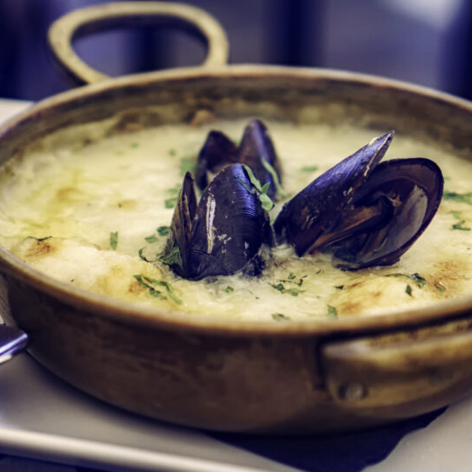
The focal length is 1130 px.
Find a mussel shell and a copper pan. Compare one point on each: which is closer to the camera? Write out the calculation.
Mussel shell: pixel (328, 197), depth ≈ 28.2 cm
Copper pan: pixel (274, 354), depth ≈ 23.5 cm
Compare the depths: 23.5 < 28.2
Answer: copper pan
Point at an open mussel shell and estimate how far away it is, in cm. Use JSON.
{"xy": [364, 208], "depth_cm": 28.4}
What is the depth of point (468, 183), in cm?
33.3
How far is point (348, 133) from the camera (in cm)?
36.4
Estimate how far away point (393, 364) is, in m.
0.227
